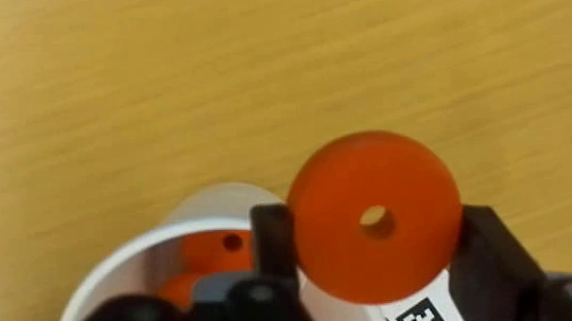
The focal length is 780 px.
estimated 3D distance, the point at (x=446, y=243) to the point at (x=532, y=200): 0.153m
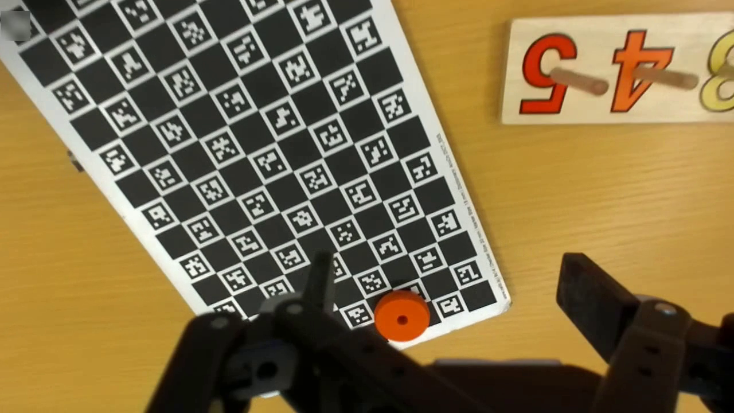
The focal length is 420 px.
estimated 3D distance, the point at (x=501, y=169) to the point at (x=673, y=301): 0.158m
